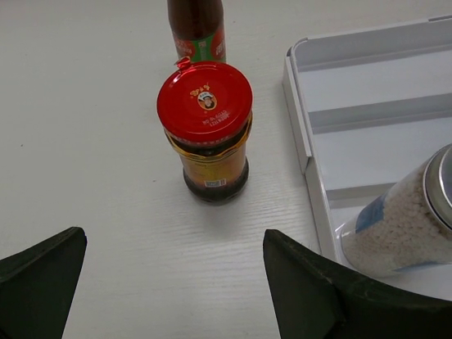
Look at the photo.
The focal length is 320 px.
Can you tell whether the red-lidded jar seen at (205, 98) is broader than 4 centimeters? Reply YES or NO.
YES.
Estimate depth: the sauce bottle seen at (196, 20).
28.6 centimeters.
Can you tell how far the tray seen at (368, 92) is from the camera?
33.8 centimeters.
